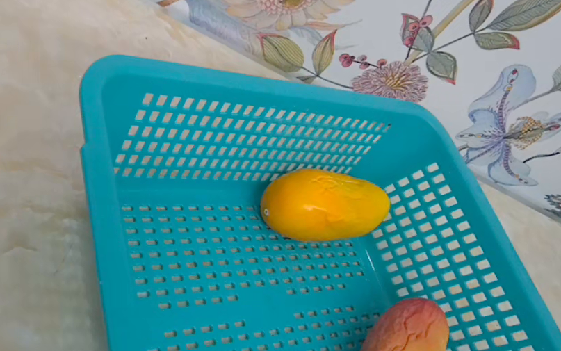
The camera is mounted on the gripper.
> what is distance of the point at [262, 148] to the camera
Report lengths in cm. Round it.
39
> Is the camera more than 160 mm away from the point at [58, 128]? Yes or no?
yes
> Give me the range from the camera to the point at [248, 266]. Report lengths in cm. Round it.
39
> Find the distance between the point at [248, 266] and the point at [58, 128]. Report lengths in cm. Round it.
18
